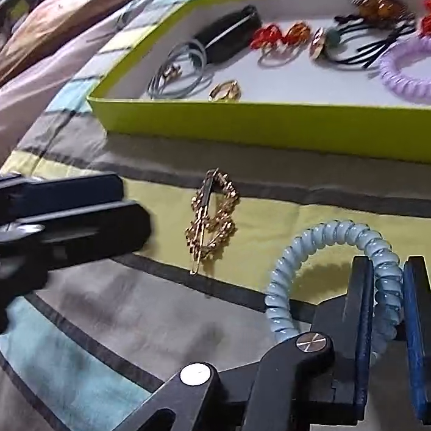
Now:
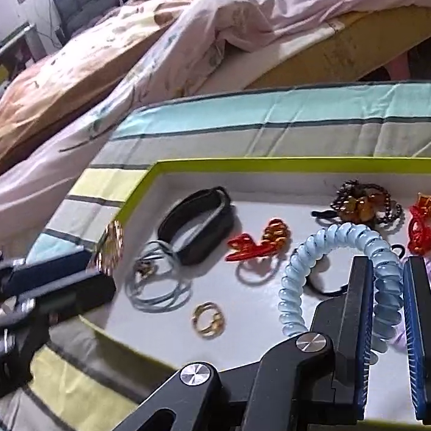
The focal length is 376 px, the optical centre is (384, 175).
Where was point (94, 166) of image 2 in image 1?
[125, 30]
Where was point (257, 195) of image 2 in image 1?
[284, 17]
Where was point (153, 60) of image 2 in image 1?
out of view
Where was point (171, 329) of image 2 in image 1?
hidden
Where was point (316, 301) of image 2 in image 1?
[331, 71]
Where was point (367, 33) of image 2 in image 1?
out of view
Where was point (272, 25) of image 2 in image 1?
out of view
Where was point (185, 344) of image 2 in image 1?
hidden
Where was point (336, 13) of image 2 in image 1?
out of view
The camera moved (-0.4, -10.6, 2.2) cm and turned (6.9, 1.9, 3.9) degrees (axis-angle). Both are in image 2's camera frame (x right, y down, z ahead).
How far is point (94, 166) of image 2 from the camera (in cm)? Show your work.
Match in image 1: (125, 30)
Lens distortion: too large to triangulate
Depth ≈ 35.4 cm
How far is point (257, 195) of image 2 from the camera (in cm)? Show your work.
Match in image 1: (284, 17)
Lens distortion: too large to triangulate
Depth ≈ 27.3 cm
